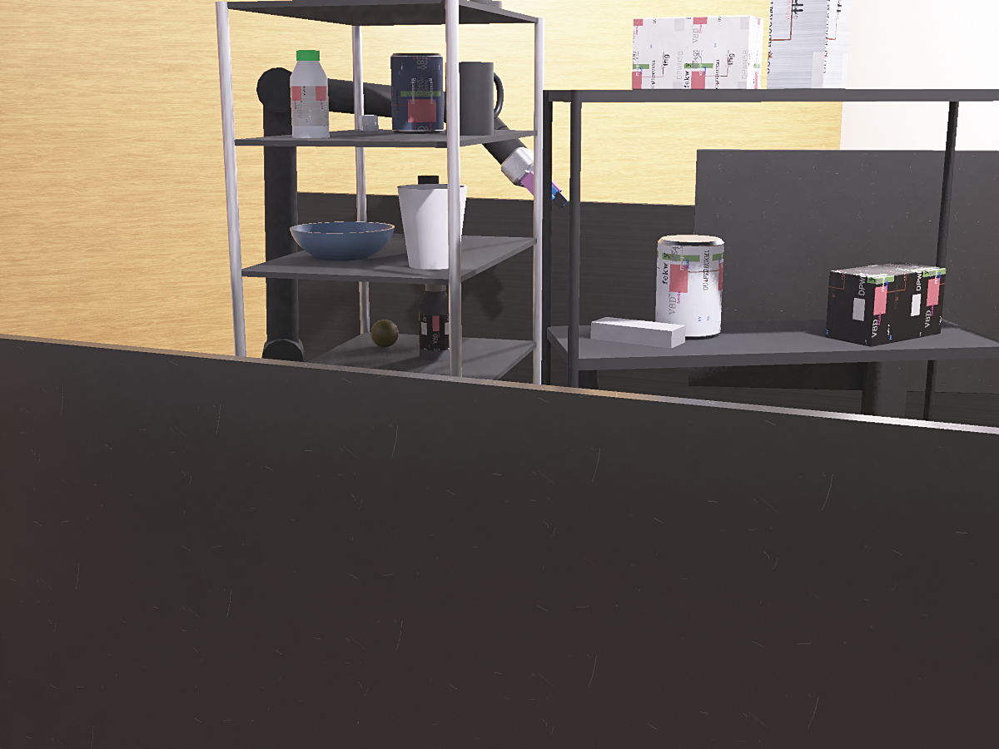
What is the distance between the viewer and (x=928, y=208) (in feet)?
5.315

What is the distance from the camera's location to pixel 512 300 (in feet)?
7.759

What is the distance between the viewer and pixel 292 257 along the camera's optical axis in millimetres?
1645

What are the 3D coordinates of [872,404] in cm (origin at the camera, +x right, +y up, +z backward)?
(52.0, -4.1, -166.3)

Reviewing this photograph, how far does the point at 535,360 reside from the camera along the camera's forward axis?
6.223 ft

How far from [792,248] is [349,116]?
2.808m

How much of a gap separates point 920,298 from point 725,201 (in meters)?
0.384

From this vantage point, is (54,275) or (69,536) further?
(54,275)

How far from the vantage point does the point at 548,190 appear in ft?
4.518

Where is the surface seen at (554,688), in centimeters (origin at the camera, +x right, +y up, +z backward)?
(5.4, -31.1, -118.3)

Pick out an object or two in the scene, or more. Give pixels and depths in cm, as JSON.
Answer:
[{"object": "block", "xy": [638, 332], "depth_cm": 131.4}, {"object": "bottle", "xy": [434, 324], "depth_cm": 174.8}]

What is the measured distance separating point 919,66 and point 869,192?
3419mm

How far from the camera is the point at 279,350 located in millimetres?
1990

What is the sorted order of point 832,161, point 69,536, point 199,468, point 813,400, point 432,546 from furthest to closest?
point 813,400
point 832,161
point 69,536
point 199,468
point 432,546

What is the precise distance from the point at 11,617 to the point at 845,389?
114.2 cm

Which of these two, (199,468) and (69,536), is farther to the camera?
(69,536)

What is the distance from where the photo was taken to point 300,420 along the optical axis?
1229 mm

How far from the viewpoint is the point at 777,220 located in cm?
164.8
